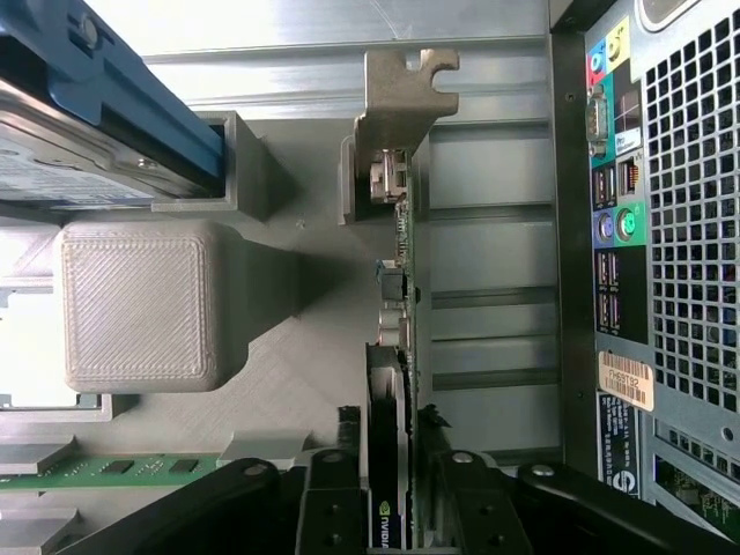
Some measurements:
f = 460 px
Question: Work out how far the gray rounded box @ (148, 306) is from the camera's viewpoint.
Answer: 7.2 cm

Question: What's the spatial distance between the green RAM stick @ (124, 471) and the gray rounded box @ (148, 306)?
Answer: 16.4 cm

